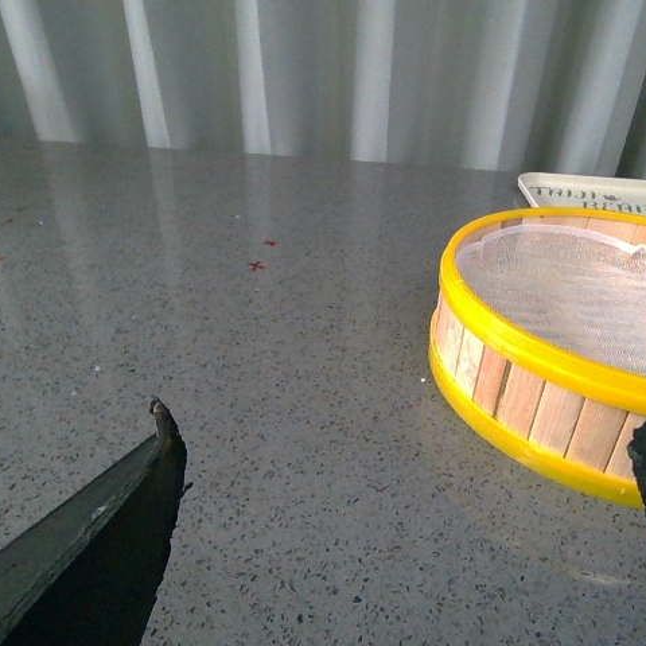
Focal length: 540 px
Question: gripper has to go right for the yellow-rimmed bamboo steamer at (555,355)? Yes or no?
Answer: Yes

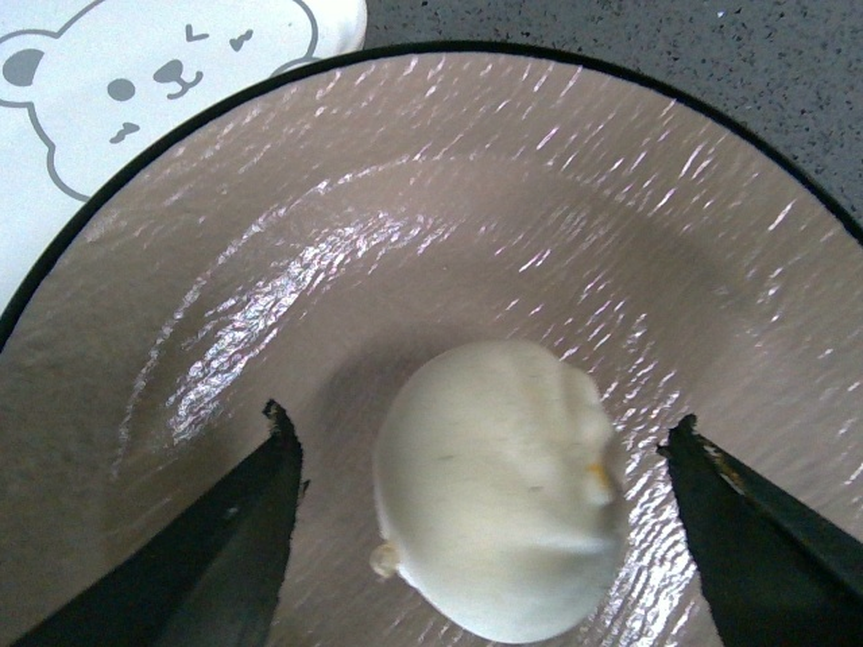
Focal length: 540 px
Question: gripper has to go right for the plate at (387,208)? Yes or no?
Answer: No

